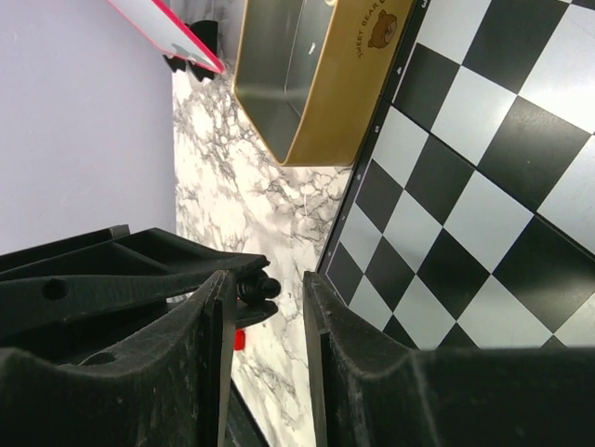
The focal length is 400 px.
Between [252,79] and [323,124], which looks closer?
[323,124]

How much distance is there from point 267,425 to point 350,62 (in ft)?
1.349

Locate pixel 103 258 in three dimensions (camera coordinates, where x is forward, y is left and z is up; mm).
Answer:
(185, 91, -16)

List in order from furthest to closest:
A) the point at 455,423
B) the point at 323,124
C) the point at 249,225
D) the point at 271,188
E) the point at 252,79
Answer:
the point at 249,225
the point at 271,188
the point at 252,79
the point at 323,124
the point at 455,423

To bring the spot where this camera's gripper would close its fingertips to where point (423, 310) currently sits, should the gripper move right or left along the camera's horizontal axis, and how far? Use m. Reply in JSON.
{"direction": "right", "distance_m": 0.075}

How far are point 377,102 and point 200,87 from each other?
0.430m

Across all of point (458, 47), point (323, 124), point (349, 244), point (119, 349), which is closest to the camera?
point (119, 349)

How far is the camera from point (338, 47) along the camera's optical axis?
0.691ft

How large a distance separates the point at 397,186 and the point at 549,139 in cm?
8.2

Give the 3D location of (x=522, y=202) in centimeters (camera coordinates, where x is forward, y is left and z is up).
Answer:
(15.8, -8.7, 0.8)

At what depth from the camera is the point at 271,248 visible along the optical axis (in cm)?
41.2

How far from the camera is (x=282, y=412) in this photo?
427 mm

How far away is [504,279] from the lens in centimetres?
16.7

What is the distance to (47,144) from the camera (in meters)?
0.730

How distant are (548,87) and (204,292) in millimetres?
138

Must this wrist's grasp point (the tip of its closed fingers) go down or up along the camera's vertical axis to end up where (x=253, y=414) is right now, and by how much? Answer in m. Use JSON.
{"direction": "down", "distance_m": 0.224}

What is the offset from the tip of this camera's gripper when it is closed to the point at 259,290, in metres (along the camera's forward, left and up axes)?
(0.011, 0.004, -0.007)

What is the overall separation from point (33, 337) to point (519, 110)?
21.0 cm

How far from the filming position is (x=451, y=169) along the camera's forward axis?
7.34 inches

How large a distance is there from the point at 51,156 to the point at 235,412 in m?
0.569

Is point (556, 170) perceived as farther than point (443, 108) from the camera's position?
No

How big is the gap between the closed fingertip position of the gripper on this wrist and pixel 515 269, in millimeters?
98

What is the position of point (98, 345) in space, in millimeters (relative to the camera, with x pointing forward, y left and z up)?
(170, 86, -52)

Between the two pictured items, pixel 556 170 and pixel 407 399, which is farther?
pixel 556 170

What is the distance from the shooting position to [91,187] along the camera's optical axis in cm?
78.7

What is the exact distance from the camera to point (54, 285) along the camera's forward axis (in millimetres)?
152

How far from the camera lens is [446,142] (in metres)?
0.187
